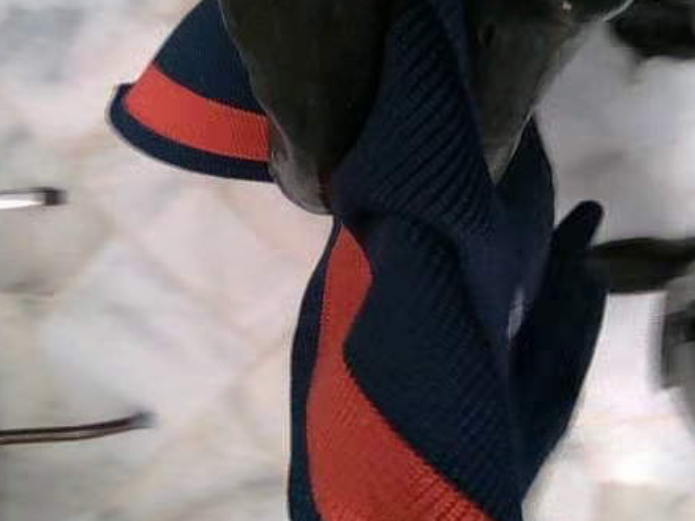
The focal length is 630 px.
Between the spot at (687,117) and the spot at (664,324), the one more in the foreground is the spot at (664,324).
The spot at (255,340) has a depth from the camera of 91 cm.
Checking the spot at (668,517) against the spot at (18,209), the farther from the camera turns out to be the spot at (18,209).
The actual distance between the spot at (256,365) and the spot at (664,324) is close to 59 cm.
The distance between the lens and the spot at (256,365) is 92 cm.
The z-distance from the camera to the spot at (240,226) is 88 cm.
